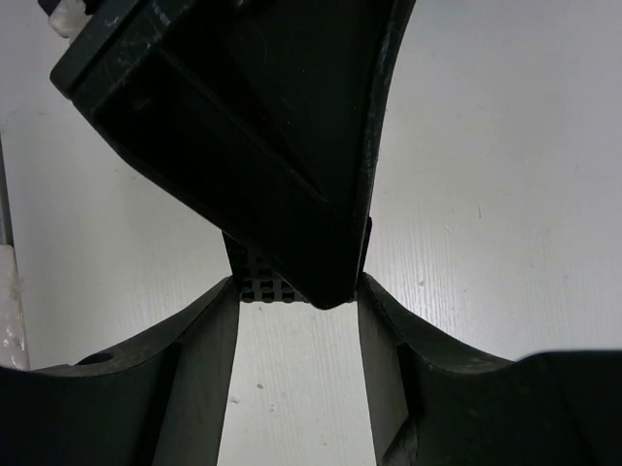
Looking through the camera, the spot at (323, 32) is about 7.9 cm away.
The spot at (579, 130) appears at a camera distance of 34.7 cm.
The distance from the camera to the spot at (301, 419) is 34.9 cm.
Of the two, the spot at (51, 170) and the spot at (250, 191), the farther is the spot at (51, 170).
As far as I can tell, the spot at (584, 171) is 34.7 cm from the camera.
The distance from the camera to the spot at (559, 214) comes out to 34.8 cm.
